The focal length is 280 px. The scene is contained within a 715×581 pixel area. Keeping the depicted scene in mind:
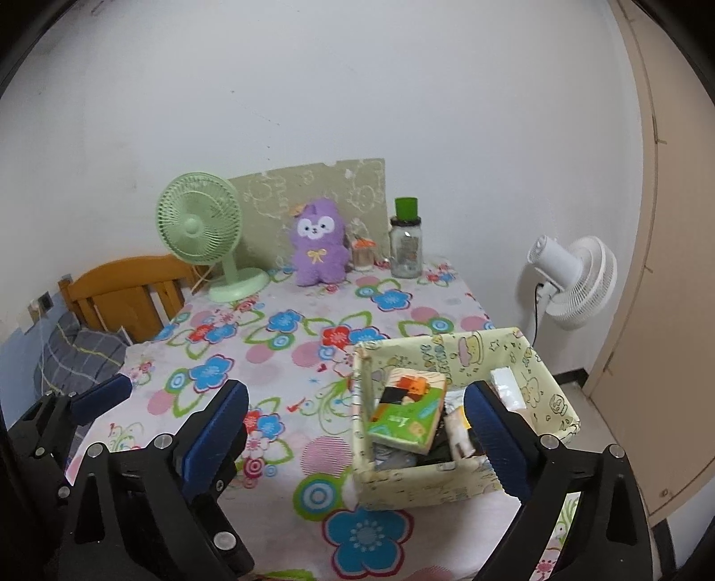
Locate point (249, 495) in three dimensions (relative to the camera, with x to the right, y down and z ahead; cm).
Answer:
(-11.4, 20.2, 22.8)

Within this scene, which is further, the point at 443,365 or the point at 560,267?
the point at 560,267

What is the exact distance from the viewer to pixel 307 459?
0.27 meters

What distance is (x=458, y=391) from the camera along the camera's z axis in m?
0.32

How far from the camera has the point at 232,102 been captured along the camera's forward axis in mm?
534

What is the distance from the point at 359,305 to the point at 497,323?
0.59 meters

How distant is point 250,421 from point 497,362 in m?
0.32

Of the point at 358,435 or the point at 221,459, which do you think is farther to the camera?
the point at 358,435

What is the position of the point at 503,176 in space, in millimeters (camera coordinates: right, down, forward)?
(420, -368, 637)

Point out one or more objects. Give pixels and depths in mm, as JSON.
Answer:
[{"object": "pale yellow patterned box", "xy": [447, 483], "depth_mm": 165}, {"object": "white fan", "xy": [572, 279], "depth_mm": 574}, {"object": "purple plush toy", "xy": [318, 244], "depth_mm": 627}, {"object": "green tissue pack", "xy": [409, 414], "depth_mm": 212}]

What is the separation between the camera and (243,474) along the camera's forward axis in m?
0.25

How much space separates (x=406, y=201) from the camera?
1.846 feet

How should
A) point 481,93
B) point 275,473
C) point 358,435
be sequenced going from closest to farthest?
point 358,435, point 275,473, point 481,93

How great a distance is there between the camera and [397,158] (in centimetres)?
63.2

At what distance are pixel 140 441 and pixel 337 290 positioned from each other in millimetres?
498

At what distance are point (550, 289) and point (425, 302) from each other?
1.379ft

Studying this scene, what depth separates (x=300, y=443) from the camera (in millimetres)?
291

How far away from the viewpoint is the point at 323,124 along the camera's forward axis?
58.5cm
